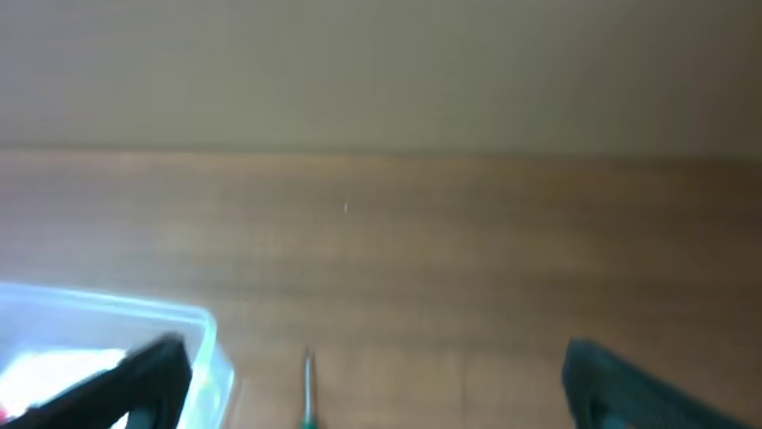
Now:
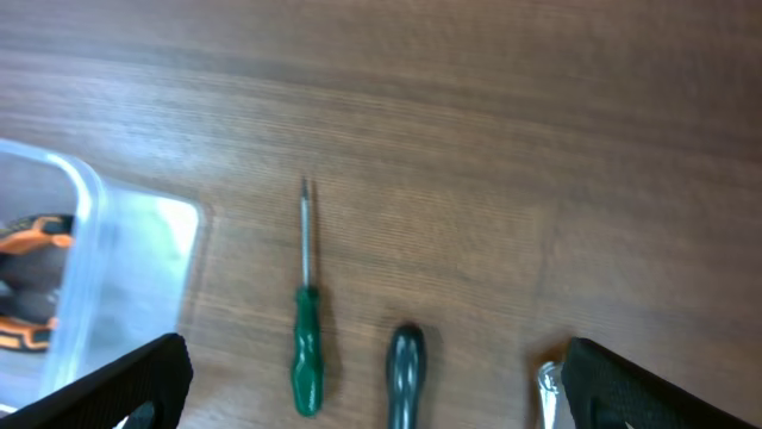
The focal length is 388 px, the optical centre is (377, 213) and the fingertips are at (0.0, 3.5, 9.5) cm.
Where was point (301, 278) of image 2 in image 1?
[304, 416]
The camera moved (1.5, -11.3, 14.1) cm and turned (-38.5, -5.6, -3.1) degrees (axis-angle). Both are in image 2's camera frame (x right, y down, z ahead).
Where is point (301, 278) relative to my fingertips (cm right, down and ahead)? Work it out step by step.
In image 1: (304, 416)
Lens distortion: small
Without the rotation = (304, 416) rotated by (38.5, 5.6, 3.1) degrees = (346, 135)
Shift in y = 135 − 278 = -143 px
Pixels from centre = 135 − 213 = -78 px
Depth = (focal length × move down − pixels from centre × move ahead) ÷ shift = (388 × (-11.3) − (-78) × 14.1) ÷ (-143) = (-4384.4 − (-1099.8)) ÷ (-143) = -3284.6 ÷ (-143) = 23.0 cm
Right of the camera = (x − centre x) × depth ÷ focal length = (301 − 377) × 23.0 ÷ 388 = -4.5 cm
Down from the camera = (y − centre y) × depth ÷ focal length = (278 − 213) × 23.0 ÷ 388 = 3.9 cm
From the fingertips = (right, down, depth) − fingertips = (-4.5, 3.9, 23.0) − (0.0, 3.5, 9.5) = (-4.5, 0.4, 13.5) cm
If I closed now, would that point be between the fingertips? no
